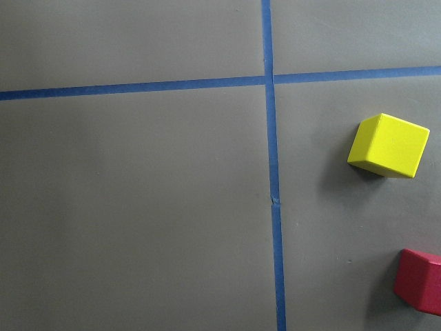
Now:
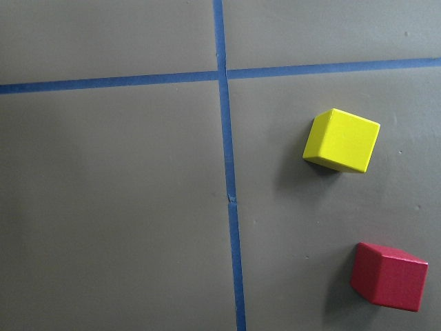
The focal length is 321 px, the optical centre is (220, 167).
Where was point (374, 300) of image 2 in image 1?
[420, 307]
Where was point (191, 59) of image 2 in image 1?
[240, 65]
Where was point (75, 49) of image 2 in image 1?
[131, 55]
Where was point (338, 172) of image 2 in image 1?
[383, 177]
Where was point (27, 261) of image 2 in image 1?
[81, 252]
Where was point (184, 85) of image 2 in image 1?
[232, 89]
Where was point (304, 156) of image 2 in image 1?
[348, 160]
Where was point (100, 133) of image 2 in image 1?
[152, 134]
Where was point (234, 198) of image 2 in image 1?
[278, 200]
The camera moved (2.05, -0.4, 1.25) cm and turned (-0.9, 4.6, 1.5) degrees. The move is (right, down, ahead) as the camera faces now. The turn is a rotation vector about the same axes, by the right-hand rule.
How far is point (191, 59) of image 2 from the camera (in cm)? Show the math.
Same point in image 1: (240, 65)
Lens distortion: small
Corrected for the turn = (240, 65) rotated by (0.9, -4.6, -1.5) degrees = (211, 59)
Disparity in x = 211 - 191 = 20 px
Pixels from centre = 211 - 220 = -9 px
Depth = (focal length · move right - pixels from centre · move ahead) / disparity = (321 · 2.05 - (-9) · 1.25) / 20 = (658.05 - (-11.25)) / 20 = 669.3 / 20 = 33.5 cm
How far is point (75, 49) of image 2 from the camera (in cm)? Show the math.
Same point in image 1: (131, 55)
Lens distortion: small
Corrected for the turn = (131, 55) rotated by (0.9, -4.6, -1.5) degrees = (99, 49)
Disparity in x = 99 - 75 = 24 px
Pixels from centre = 99 - 220 = -121 px
Depth = (focal length · move right - pixels from centre · move ahead) / disparity = (321 · 2.05 - (-121) · 1.25) / 24 = (658.05 - (-151.25)) / 24 = 809.3 / 24 = 33.7 cm
